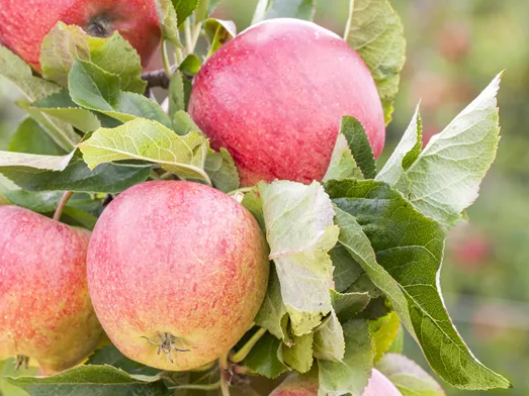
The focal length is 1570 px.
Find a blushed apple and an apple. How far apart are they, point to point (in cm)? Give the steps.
Blushed apple: pixel (177, 273), depth ≈ 57.7 cm
Apple: pixel (283, 99), depth ≈ 61.5 cm
Offset in the image plane ≈ 8.1 cm
Depth offset = 61.5 - 57.7 = 3.8 cm
Straight-line distance = √(offset in the image plane² + depth offset²) = √(8.1² + 3.8²) = 8.9 cm
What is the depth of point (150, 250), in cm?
57.9
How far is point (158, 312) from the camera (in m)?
0.578
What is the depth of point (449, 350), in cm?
57.8
